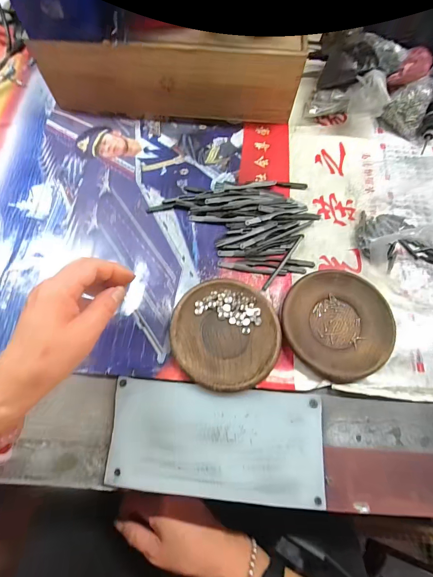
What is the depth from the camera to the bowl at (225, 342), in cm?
33.0
